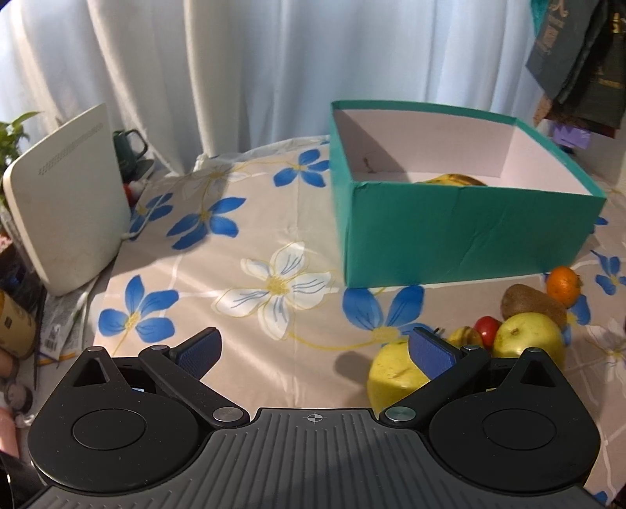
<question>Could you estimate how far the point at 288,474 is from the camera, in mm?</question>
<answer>42 mm.</answer>
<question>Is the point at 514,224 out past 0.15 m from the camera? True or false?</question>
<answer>True.</answer>
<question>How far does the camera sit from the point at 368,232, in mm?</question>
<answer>217 mm.</answer>
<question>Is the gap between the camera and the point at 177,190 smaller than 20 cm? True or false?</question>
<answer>False.</answer>
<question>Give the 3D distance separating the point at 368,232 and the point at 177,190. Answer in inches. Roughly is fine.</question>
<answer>13 in.</answer>
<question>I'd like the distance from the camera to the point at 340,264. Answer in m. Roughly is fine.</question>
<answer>0.29 m.</answer>
